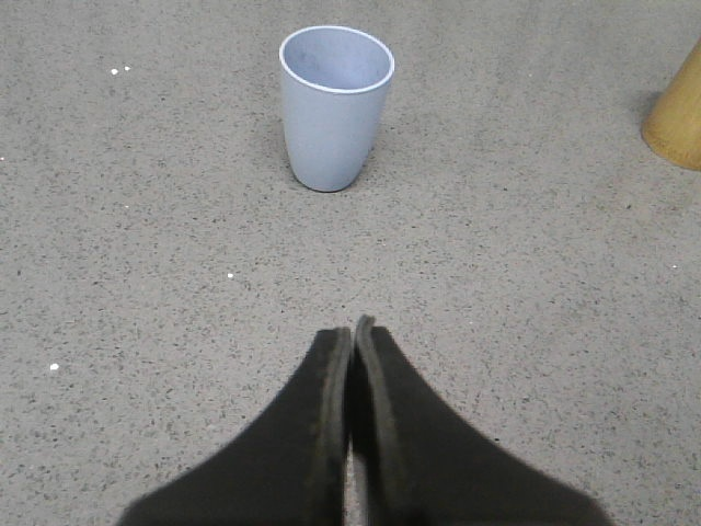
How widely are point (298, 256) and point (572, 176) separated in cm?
25.9

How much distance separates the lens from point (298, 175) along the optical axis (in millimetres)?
423

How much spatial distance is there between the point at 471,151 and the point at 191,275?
0.27 meters

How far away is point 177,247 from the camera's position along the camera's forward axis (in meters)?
0.38

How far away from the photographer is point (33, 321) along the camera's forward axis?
32.9cm

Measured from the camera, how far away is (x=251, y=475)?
6.5 centimetres

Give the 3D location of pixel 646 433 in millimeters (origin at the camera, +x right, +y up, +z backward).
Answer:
(181, -119, -331)

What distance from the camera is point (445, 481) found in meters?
0.06

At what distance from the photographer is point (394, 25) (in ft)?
1.99

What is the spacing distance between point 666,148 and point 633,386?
10.17 inches

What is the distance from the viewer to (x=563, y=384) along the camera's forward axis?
13.61 inches

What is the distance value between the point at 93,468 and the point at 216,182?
0.22 m

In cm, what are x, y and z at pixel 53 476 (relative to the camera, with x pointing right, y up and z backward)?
(-15.3, -12.2, -27.7)

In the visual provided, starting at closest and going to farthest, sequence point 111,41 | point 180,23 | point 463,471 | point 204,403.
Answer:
point 463,471 → point 204,403 → point 111,41 → point 180,23

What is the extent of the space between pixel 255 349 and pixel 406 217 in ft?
0.53

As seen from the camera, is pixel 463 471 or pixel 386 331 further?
pixel 386 331

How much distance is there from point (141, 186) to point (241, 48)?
205mm

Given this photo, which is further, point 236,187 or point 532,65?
point 532,65

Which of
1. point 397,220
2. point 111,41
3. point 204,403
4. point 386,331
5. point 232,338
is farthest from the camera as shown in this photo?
point 111,41

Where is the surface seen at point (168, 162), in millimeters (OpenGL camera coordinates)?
(-145, 60, -427)

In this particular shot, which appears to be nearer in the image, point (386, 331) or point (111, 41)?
point (386, 331)

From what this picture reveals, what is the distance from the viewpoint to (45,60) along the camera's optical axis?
0.49 meters

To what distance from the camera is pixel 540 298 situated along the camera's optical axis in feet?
1.27
